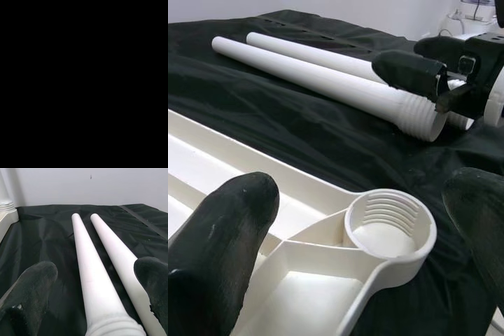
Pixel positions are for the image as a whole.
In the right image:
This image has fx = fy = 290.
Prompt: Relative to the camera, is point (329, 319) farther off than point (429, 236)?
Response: No

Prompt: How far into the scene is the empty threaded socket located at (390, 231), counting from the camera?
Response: 18.5cm

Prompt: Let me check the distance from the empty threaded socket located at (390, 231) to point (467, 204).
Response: 10.5cm

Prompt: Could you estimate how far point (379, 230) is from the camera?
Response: 18.6cm

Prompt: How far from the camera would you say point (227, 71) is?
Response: 34.3cm

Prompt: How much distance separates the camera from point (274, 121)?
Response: 27.6cm

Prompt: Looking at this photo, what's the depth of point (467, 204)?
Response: 8.4cm

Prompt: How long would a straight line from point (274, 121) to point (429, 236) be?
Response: 18.1cm

